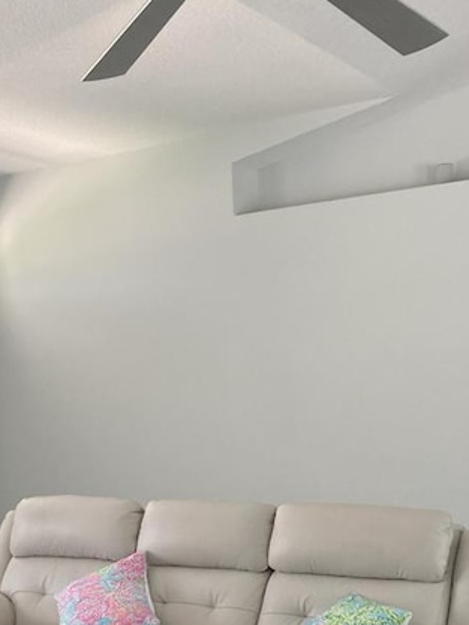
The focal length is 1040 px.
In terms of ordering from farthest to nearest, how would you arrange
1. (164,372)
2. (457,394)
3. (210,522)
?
(164,372), (457,394), (210,522)

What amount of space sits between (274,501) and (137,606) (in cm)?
202

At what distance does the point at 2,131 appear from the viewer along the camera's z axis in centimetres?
571

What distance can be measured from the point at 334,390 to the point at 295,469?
0.48m

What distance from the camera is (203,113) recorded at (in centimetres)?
554

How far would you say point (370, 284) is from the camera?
5387mm

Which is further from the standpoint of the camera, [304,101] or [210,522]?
[304,101]

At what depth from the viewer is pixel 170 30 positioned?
4.35 metres

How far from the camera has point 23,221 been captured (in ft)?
21.9

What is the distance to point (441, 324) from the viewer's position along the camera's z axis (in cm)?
518

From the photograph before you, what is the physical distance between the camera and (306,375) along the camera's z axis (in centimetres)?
555

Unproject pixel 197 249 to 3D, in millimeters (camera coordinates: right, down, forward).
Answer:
(-215, -353, 5957)

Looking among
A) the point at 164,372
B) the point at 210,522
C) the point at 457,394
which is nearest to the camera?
the point at 210,522

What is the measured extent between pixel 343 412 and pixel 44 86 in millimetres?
2208

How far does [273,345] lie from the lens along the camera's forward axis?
5.67 meters

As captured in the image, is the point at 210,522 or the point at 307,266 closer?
the point at 210,522

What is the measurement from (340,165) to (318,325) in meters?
0.88

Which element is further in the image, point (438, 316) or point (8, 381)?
point (8, 381)

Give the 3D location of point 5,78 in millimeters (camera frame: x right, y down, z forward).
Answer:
(-1062, -1079, 4841)

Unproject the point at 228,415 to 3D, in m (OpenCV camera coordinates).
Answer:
(-0.03, 0.58, 5.80)

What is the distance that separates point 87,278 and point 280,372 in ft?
4.79

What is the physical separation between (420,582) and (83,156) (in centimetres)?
380

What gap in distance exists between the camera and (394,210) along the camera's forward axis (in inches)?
210
